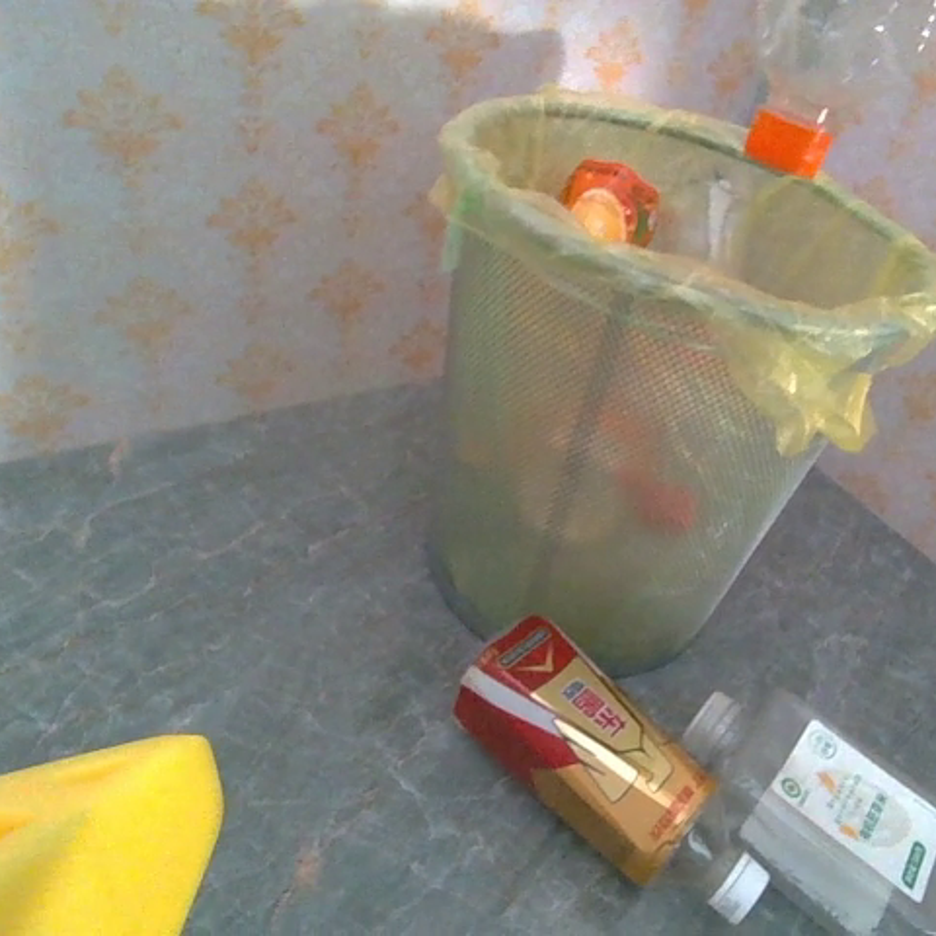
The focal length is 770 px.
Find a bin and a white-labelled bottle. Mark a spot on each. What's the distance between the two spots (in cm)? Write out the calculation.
Bin: at (644, 398), depth ≈ 34.2 cm
White-labelled bottle: at (849, 837), depth ≈ 39.4 cm
Offset across the image ≈ 24.8 cm
Depth offset = 39.4 − 34.2 = 5.2 cm
Straight-line distance = √(offset across the image² + depth offset²) = √(24.8² + 5.2²) = 25.3 cm
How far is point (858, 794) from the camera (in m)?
0.41
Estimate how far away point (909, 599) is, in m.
0.64
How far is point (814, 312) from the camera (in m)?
0.31
